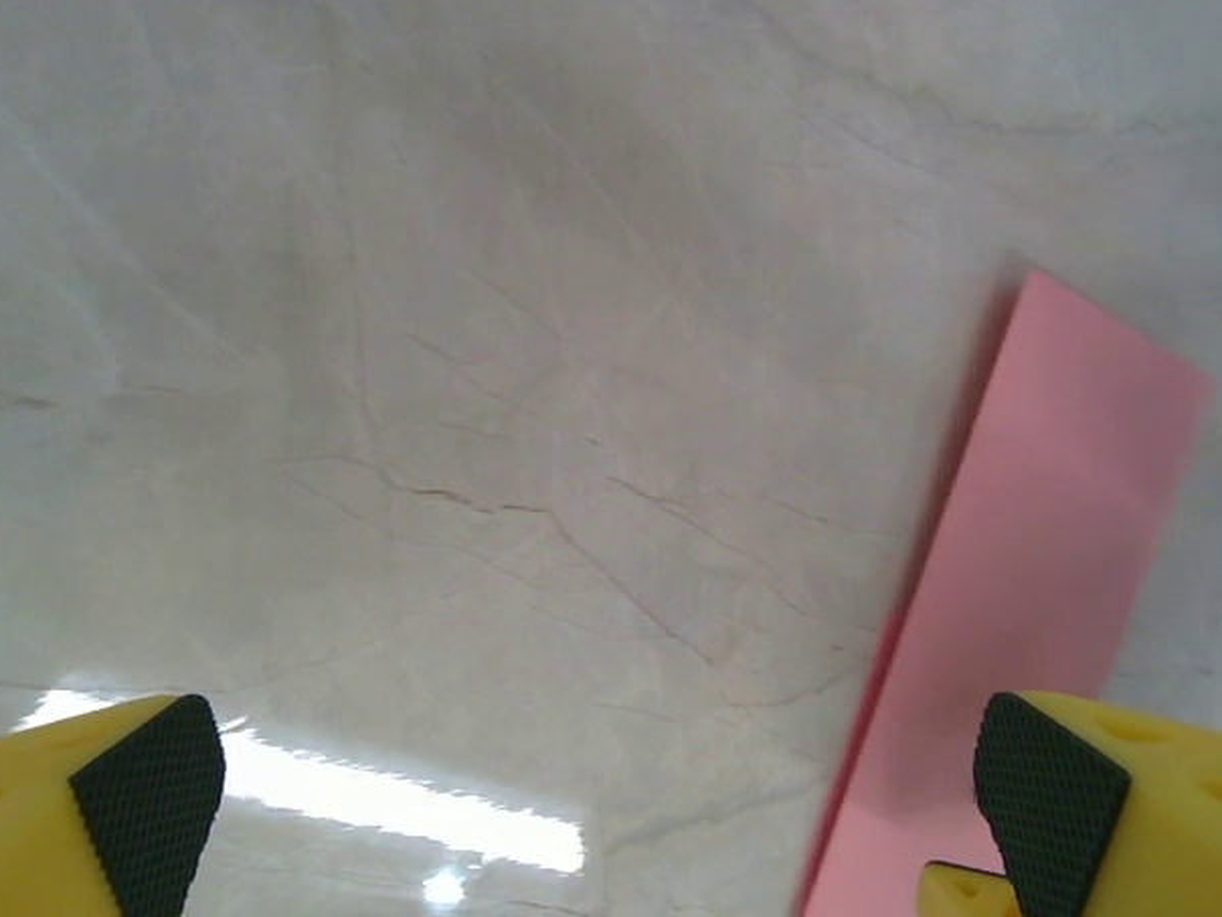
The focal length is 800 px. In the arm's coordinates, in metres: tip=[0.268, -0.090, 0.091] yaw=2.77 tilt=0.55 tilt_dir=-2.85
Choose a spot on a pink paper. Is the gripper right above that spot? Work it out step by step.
Pink paper: pixel (1089, 411)
Going straight down, the gripper lands at: (431, 567)
Offset right in the picture ≈ 0.196 m
Offset up in the picture ≈ 0.022 m
Picture right, in the arm's axes = (cos(yaw), sin(yaw)) = (cos(2.77), sin(2.77)) = (-0.932, 0.363)
Picture up, in the arm's axes = (-sin(yaw), cos(yaw)) = (-0.363, -0.932)
Move = offset right × picture right + offset up × picture up = 0.196 × (-0.932, 0.363) + 0.022 × (-0.363, -0.932) = (-0.191, 0.051) m
Target = tip + move = (0.268, -0.090) + (-0.191, 0.051) = (0.077, -0.039) m
Length of the move = √((-0.191)² + 0.051²) = 0.198 m
Lined up (within 0.02 m)? 0.198 ≥ 0.02, so no
